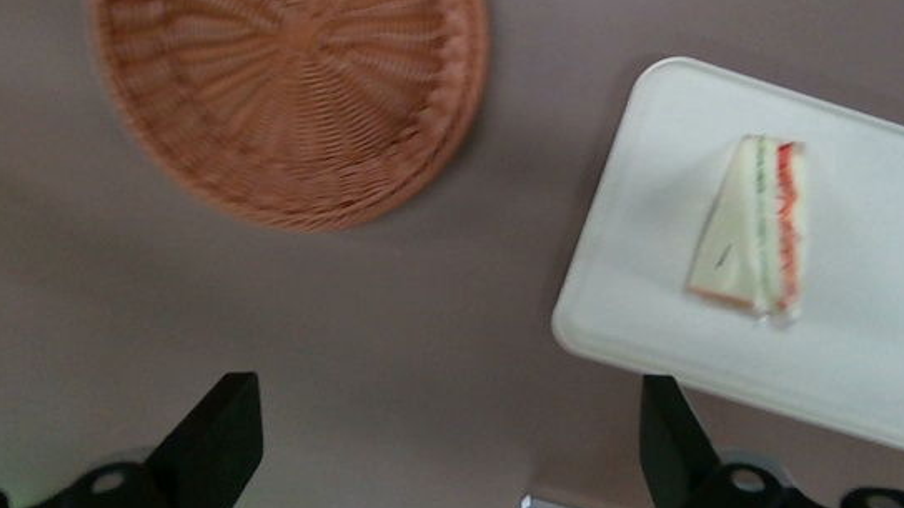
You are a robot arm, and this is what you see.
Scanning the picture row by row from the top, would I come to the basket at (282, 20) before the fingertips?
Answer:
Yes.
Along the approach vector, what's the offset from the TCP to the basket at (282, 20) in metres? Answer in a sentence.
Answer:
In the gripper's forward direction, the gap from the tips to the basket measures 0.363 metres.
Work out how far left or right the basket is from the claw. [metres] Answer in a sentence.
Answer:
The left/right displacement of the basket relative to the tool tip is 0.159 metres to the left.
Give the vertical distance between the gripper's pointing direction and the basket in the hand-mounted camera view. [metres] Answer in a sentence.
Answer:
The TCP, moving up or down in the tool frame to center on the basket, needs to go 0.116 metres up.
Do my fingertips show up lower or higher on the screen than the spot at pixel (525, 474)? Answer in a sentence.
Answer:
The fingertips are higher in the picture.
